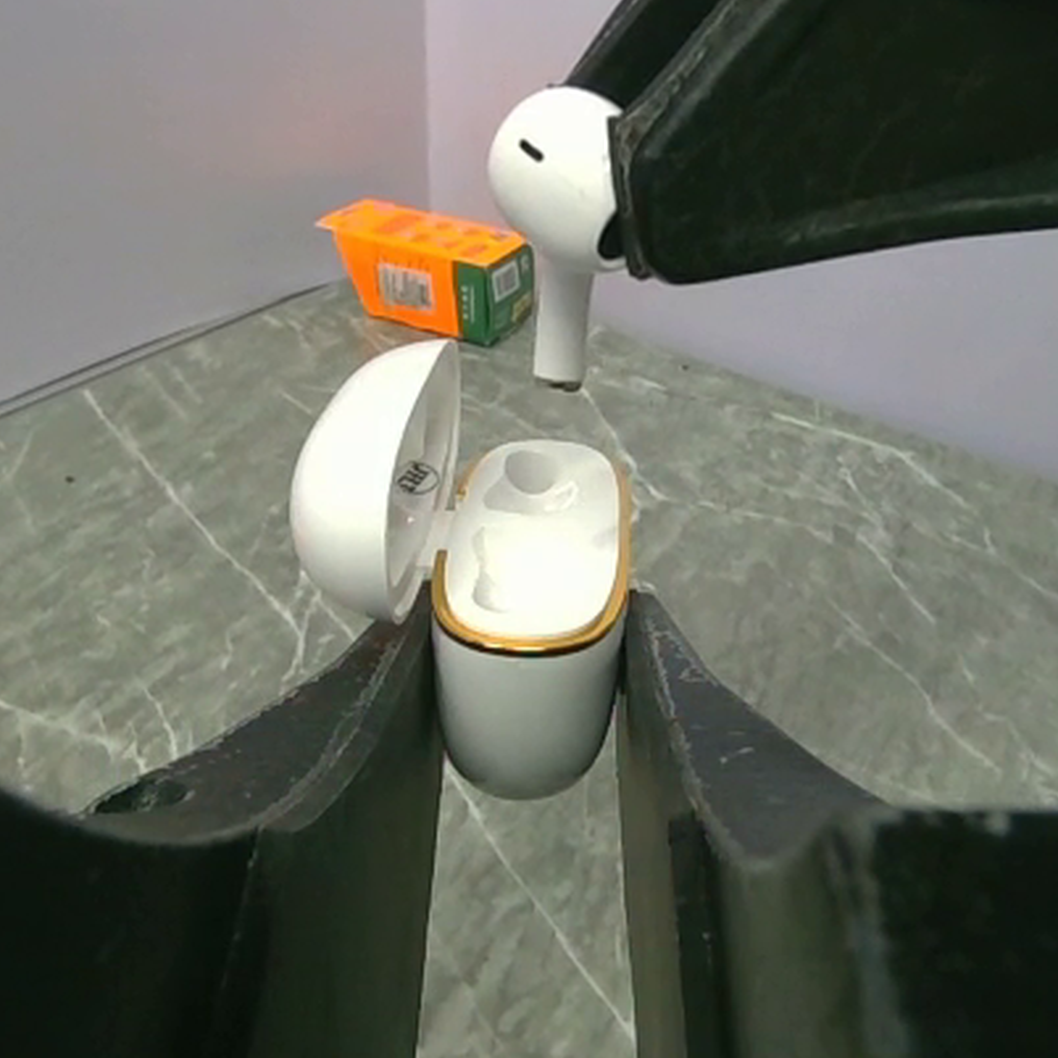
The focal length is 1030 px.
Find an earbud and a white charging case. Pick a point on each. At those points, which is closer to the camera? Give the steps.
Earbud: at (551, 175), depth ≈ 9.4 cm
White charging case: at (522, 548), depth ≈ 12.4 cm
Comparison: 9.4 < 12.4
Closer to the camera: earbud
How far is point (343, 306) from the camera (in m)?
0.851
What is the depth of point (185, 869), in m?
0.050
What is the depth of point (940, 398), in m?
0.756
